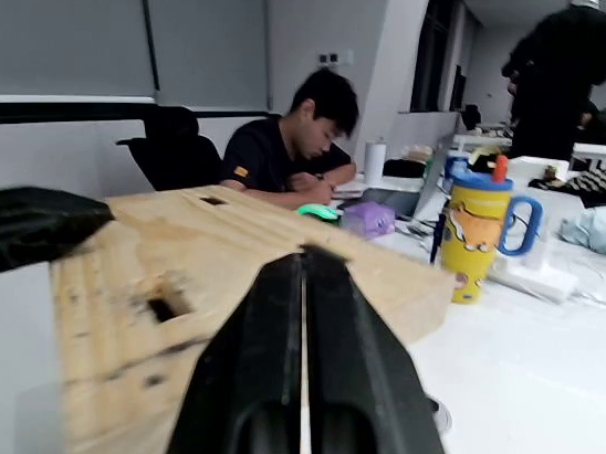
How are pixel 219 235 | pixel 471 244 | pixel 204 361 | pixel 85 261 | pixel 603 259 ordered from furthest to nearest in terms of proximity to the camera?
pixel 603 259 → pixel 471 244 → pixel 219 235 → pixel 85 261 → pixel 204 361

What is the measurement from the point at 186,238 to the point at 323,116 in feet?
3.214

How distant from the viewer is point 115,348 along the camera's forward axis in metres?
0.109

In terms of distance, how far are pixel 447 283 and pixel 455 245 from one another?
43.5 centimetres

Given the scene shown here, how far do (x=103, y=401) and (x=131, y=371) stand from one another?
0.039ft

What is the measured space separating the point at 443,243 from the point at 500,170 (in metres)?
0.138

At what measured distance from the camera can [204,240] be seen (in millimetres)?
198

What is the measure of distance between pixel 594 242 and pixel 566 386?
0.578 metres

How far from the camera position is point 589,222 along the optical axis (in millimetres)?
838

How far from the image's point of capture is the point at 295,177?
1.211 meters

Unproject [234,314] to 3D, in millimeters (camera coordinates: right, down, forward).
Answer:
(-15, 20, 74)

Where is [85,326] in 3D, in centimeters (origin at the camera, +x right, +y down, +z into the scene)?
(-8.0, 3.6, 11.8)

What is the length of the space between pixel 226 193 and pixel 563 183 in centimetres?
157.1

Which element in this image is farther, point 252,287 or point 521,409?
point 521,409

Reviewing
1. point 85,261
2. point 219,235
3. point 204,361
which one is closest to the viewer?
point 204,361

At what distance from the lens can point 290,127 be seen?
1.142 meters

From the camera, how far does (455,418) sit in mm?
348

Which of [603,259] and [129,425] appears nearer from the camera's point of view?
[129,425]

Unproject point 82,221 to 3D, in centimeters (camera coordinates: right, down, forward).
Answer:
(-10.8, -0.3, 16.2)

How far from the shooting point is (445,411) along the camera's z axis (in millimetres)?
353

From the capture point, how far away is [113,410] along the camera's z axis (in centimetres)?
8.6

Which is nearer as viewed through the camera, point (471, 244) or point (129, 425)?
point (129, 425)

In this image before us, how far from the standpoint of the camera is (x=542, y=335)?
498mm
